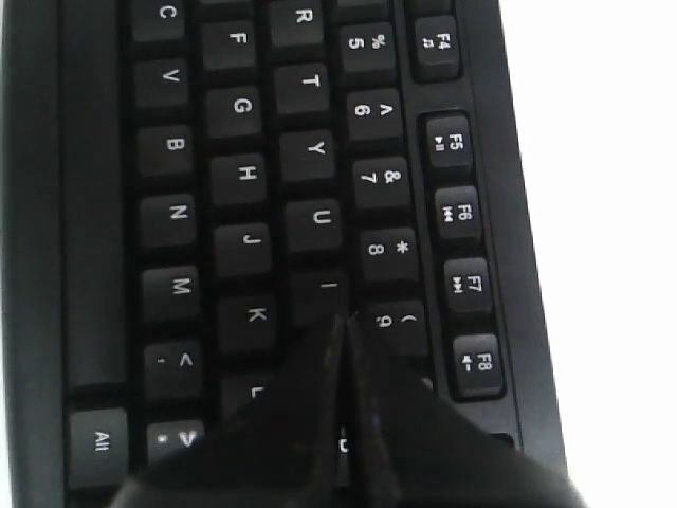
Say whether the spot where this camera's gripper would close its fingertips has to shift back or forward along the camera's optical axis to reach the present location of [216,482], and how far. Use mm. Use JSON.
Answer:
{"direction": "back", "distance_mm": 66}

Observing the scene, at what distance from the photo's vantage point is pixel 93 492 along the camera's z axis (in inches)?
4.91

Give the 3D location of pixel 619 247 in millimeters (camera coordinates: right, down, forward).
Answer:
(81, 4, 152)

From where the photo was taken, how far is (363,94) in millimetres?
138

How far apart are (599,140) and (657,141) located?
0.017 m

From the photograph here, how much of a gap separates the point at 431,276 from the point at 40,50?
0.123 meters

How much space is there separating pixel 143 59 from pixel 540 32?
0.116 m

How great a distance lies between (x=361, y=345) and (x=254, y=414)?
28 mm

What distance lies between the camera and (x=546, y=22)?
6.30 inches

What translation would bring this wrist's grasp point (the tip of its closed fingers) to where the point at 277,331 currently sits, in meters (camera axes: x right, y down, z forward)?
(-0.016, -0.009, 0.009)

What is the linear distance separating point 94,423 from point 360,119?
0.100 metres

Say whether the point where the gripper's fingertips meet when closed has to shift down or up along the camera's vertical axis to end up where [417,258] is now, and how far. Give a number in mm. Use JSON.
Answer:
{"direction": "up", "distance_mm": 27}

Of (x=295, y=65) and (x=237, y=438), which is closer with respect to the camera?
(x=237, y=438)

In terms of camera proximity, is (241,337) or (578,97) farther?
(578,97)

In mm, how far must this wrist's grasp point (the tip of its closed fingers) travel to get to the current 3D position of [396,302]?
23

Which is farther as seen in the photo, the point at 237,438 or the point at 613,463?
the point at 613,463

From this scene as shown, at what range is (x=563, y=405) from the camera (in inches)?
5.81

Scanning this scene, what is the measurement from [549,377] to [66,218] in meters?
0.130

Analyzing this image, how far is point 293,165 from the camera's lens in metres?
0.136

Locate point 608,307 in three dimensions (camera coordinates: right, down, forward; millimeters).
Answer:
(78, 21, 151)

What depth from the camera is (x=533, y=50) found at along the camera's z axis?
0.159 m

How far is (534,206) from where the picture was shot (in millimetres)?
154

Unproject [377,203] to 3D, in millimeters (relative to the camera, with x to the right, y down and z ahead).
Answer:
(10, -8, 134)

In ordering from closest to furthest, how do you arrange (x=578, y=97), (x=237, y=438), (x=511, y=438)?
(x=237, y=438) → (x=511, y=438) → (x=578, y=97)

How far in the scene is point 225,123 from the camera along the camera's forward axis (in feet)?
0.452

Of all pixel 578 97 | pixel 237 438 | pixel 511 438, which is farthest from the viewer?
pixel 578 97

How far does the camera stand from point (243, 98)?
5.46 inches
